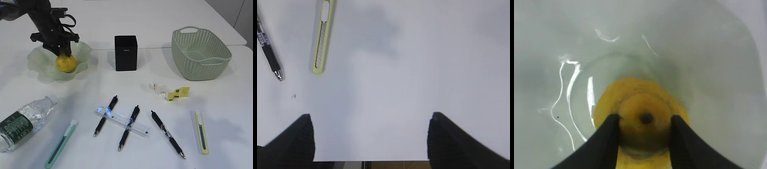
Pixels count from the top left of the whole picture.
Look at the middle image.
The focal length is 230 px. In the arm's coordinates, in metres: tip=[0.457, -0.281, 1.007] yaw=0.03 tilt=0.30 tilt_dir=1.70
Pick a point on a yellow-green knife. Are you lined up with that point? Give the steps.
Yellow-green knife: pixel (323, 27)
Where the gripper would land: (371, 69)
Gap right in the picture ≈ -0.067 m
Gap up in the picture ≈ 0.060 m
Picture right, in the arm's axes = (cos(yaw), sin(yaw)) = (cos(0.03), sin(0.03)) = (1.000, 0.030)
Picture up, in the arm's axes = (-sin(yaw), cos(yaw)) = (-0.030, 1.000)
Move = gap right × picture right + gap up × picture up = -0.067 × (1.000, 0.030) + 0.060 × (-0.030, 1.000) = (-0.069, 0.058) m
Goal = tip + move = (0.457, -0.281) + (-0.069, 0.058) = (0.388, -0.223) m
Length of the move = √((-0.069)² + 0.058²) = 0.090 m
Lined up (within 0.02 m)? 0.090 ≥ 0.02, so no
